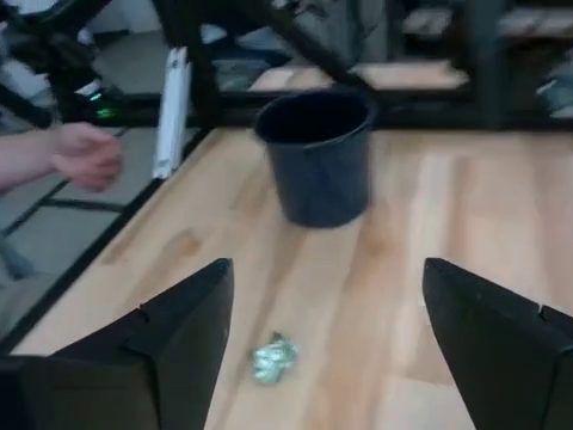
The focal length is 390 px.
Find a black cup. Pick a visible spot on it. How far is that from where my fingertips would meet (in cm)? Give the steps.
Where the fingertips would meet: at (337, 279), depth ≈ 10.9 cm
Black cup: at (315, 123), depth ≈ 34.9 cm
Ahead = object depth - fingertip depth = 34.9 - 10.9 = 24.0 cm
Right of the fingertips ≈ 0.4 cm
Down from the fingertips ≈ -9.8 cm
Total distance = √(ahead² + right² + down²) = √(24.0² + 0.4² + (-9.8)²) = 25.9 cm
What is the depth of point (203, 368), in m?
0.08
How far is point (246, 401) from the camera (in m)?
0.23
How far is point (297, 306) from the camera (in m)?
0.28
